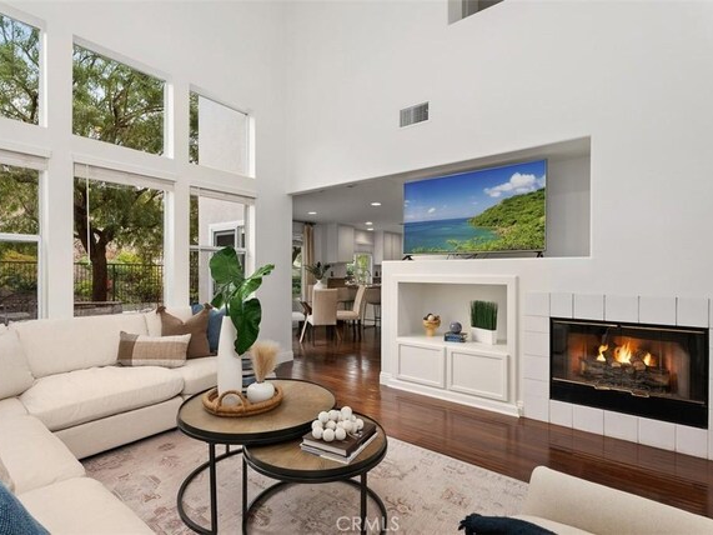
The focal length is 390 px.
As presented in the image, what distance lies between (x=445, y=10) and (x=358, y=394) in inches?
156

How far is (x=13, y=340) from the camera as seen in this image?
2503 mm

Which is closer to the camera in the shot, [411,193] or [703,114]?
[703,114]

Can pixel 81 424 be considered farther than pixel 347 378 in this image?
No

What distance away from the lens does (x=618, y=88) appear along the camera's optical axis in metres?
3.03

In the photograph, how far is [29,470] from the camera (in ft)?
4.94

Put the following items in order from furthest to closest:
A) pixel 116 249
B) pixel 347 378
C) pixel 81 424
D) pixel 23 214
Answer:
pixel 347 378, pixel 116 249, pixel 23 214, pixel 81 424

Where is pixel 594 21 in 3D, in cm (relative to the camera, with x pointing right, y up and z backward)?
(187, 193, -312)

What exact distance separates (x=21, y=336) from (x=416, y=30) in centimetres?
454

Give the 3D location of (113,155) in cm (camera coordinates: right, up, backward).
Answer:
(-236, 108, -365)

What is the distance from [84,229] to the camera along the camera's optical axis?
3526mm

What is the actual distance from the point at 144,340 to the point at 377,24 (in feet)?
13.7

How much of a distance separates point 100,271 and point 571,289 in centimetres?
428

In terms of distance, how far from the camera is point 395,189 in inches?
231

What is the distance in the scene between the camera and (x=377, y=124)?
443 cm

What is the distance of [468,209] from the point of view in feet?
12.8

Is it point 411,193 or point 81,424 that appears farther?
point 411,193

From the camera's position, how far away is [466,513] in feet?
6.59

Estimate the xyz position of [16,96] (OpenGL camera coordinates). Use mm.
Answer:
(-2837, 1423, -3118)

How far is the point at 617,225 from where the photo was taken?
3042 millimetres

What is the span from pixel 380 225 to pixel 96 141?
7505 mm

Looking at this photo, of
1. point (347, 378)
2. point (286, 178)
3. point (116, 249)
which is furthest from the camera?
point (286, 178)

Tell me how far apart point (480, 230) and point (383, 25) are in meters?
2.61
